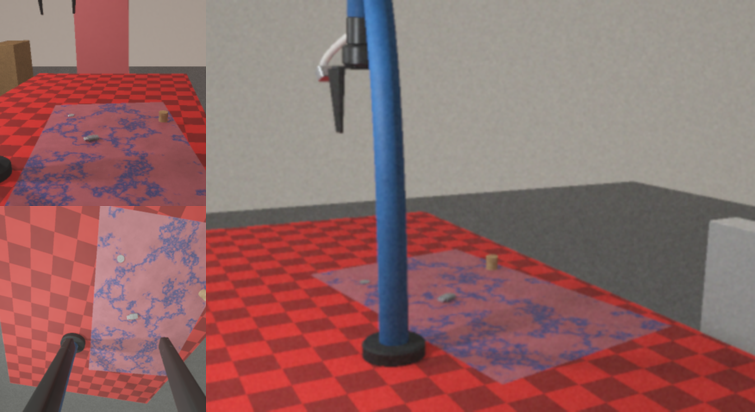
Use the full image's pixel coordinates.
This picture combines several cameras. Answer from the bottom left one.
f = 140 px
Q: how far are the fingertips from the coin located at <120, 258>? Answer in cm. Approximately 28.8 centimeters
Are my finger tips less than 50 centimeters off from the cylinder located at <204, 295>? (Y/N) Y
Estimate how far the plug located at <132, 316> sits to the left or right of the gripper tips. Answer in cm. 5.7 centimeters right
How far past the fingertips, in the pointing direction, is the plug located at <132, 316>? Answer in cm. Approximately 27.4 centimeters
